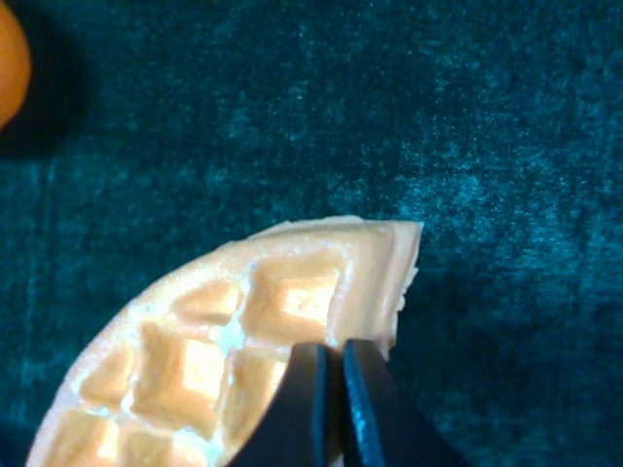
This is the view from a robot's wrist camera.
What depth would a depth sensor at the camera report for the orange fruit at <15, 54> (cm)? 23.0
